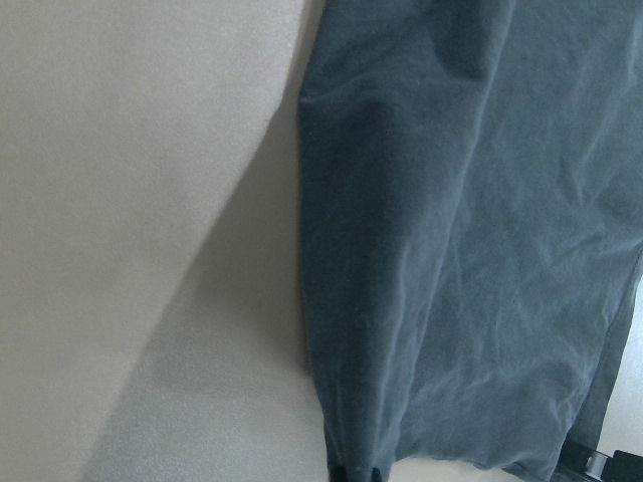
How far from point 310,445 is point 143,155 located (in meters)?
0.15

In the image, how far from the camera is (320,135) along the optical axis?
0.19 meters

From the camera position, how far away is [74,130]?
0.15 m

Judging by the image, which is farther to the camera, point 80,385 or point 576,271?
point 576,271

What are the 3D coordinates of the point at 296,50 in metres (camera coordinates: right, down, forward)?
(-0.010, -0.076, 0.185)

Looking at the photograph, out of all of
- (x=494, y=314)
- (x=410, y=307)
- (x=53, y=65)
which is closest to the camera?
(x=53, y=65)

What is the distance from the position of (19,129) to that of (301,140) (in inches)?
3.84

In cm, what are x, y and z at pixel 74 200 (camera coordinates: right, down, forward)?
(-7.9, -1.4, 15.0)

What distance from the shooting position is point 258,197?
18.5 centimetres

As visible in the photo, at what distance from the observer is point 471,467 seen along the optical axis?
294mm

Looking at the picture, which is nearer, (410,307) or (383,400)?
(383,400)

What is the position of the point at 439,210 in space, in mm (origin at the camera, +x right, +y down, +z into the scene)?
(47, -13, 189)

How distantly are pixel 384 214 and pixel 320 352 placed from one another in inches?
2.24

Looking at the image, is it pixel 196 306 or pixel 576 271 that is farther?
pixel 576 271

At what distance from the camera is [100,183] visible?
0.15m

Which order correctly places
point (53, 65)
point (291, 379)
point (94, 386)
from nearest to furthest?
1. point (53, 65)
2. point (94, 386)
3. point (291, 379)

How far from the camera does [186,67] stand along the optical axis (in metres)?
0.16

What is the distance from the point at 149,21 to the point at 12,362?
0.389 ft

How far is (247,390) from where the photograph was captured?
196 millimetres

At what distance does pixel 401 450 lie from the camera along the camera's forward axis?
25.0 centimetres

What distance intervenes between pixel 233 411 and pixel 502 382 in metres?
0.17

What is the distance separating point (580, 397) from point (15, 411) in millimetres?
361

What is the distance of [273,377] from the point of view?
20.3 cm
